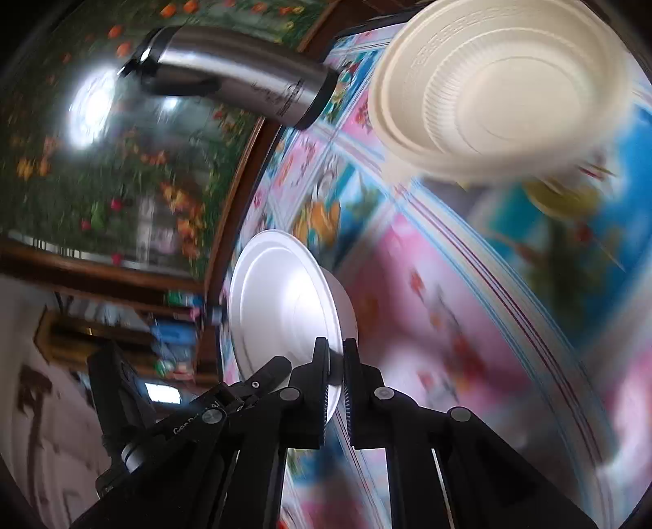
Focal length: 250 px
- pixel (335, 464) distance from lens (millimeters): 156
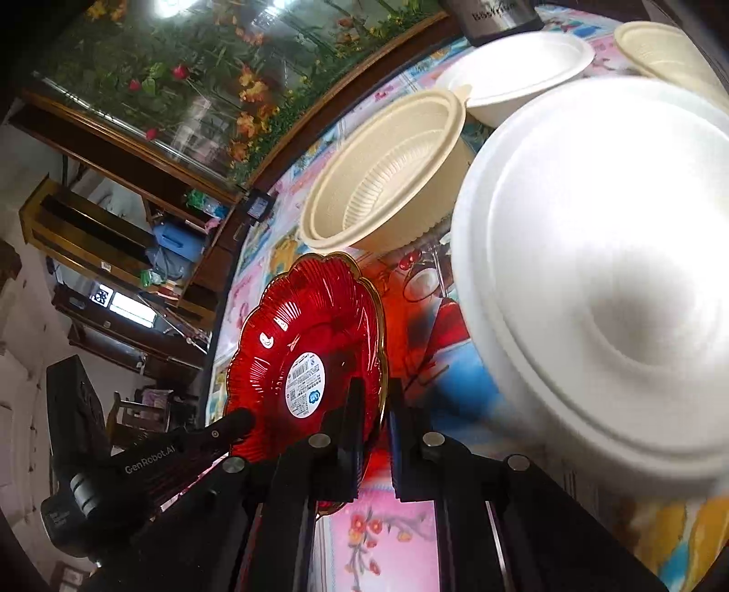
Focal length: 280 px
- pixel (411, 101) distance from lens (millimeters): 171
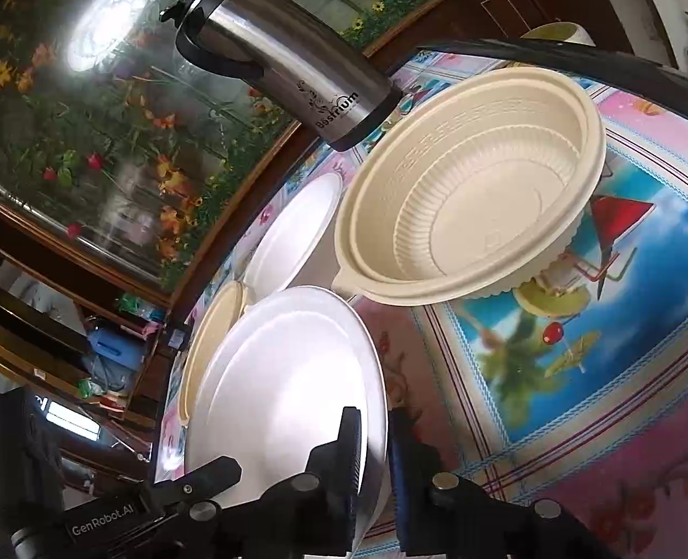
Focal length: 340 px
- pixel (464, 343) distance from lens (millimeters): 142
